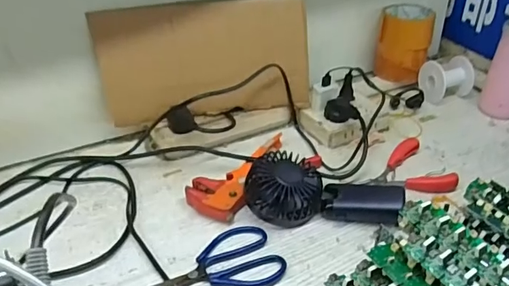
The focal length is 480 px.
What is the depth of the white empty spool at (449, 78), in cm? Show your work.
Edges: (417, 79), (474, 79)
True size: about 9.3 cm
Size in pixels = 474 - 417 = 57 px
Distance from the camera = focal length * true size / size in pixels = 480 * 9.3 / 57 = 78.3 cm
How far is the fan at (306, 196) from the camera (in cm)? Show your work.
Edges: (245, 179), (396, 224)
True size: about 18.2 cm
Size in pixels = sqrt((396 - 245)^2 + (224 - 179)^2) = 158 px
Distance from the camera = focal length * true size / size in pixels = 480 * 18.2 / 158 = 55.3 cm
